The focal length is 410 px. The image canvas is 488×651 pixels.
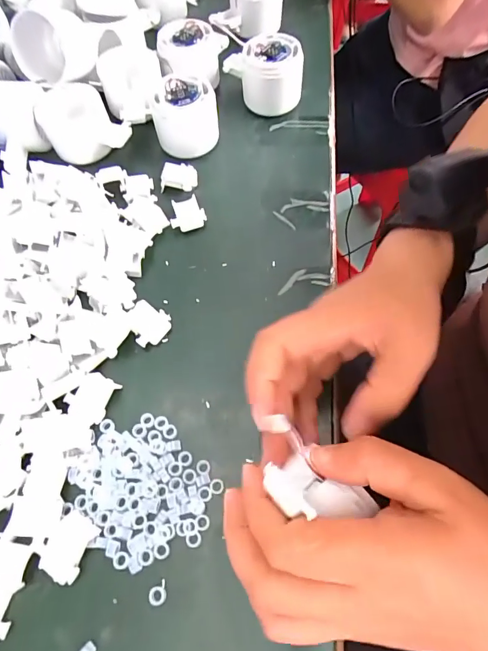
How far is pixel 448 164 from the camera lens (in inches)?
9.31

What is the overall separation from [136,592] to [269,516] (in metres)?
0.11

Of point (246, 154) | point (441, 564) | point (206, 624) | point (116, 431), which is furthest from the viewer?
point (246, 154)

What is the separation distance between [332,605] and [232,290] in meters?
0.22

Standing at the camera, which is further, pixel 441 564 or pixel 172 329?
pixel 172 329

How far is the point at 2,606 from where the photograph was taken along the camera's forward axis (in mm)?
233

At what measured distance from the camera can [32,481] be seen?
25.7 cm

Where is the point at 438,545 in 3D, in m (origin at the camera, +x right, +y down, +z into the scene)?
(0.078, 0.088, 0.167)

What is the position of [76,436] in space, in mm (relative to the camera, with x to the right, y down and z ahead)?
(-110, 73, 272)

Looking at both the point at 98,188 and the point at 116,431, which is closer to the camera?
the point at 116,431

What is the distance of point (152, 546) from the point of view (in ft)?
0.80

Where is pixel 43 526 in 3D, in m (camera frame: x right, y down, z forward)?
(-0.120, 0.120, 0.247)

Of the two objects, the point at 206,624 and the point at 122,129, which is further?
the point at 122,129

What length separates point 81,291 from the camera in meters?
0.31

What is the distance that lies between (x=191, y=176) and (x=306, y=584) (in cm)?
32.4

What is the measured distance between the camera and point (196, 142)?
38.7 cm

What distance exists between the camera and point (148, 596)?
23.3 centimetres

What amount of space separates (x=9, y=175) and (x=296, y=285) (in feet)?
0.92

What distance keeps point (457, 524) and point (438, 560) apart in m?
0.02

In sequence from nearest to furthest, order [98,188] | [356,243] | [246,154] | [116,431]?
[116,431], [98,188], [246,154], [356,243]

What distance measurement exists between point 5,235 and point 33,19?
0.627 ft

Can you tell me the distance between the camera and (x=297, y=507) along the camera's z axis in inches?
7.15

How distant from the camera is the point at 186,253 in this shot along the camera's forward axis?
342 millimetres
